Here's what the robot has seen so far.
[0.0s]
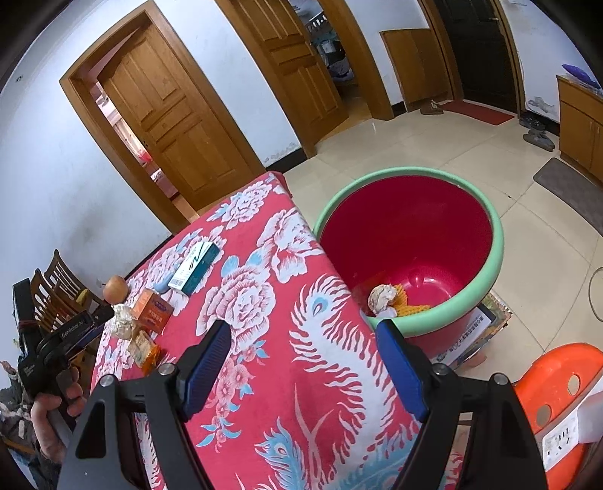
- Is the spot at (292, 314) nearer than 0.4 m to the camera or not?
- yes
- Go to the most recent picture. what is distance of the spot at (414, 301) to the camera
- about 0.422 m
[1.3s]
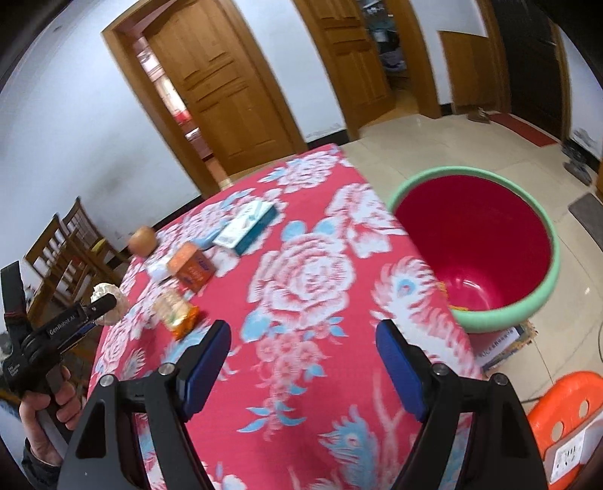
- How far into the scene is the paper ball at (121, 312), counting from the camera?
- about 0.213 m
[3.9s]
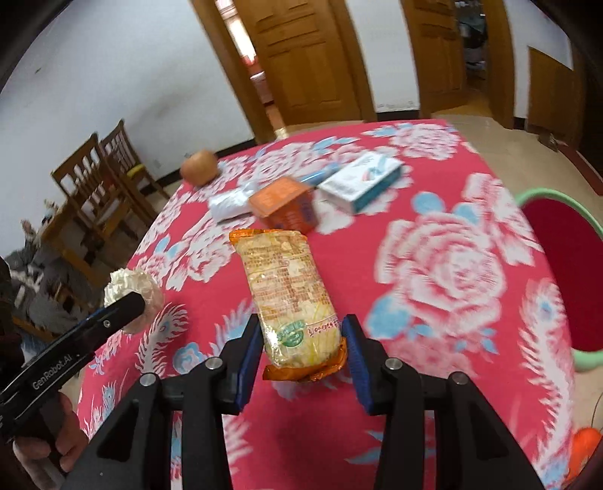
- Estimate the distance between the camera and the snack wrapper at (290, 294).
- about 0.118 m
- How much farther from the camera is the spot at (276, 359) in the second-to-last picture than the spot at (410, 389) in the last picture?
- 0.121 m
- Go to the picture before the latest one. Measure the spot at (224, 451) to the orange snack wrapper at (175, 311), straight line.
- about 0.165 m
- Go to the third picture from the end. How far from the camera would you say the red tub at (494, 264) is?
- about 0.153 m
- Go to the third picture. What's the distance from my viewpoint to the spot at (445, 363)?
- about 0.118 m
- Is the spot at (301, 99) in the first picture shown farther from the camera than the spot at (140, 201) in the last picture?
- yes
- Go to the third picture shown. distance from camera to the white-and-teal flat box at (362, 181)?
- about 0.218 m
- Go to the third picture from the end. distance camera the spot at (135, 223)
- about 1.597 m
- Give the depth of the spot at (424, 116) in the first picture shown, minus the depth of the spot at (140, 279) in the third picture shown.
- 1.430 m
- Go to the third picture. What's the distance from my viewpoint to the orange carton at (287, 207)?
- about 0.192 m
